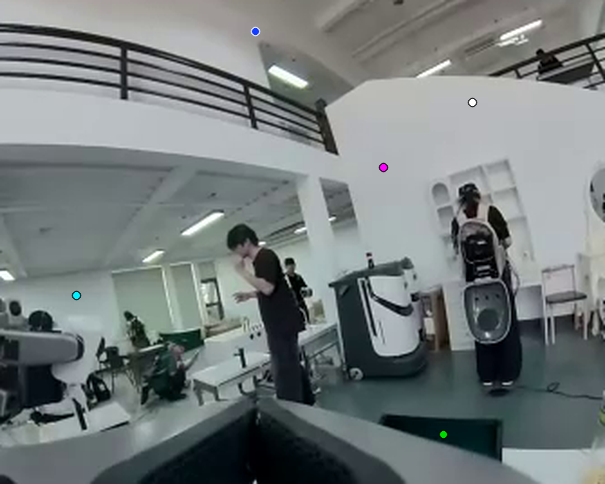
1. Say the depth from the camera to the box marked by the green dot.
0.44 m
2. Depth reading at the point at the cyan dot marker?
4.70 m
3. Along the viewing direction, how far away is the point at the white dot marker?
2.81 m
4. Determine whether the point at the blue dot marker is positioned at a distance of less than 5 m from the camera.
yep
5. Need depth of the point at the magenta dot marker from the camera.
3.56 m
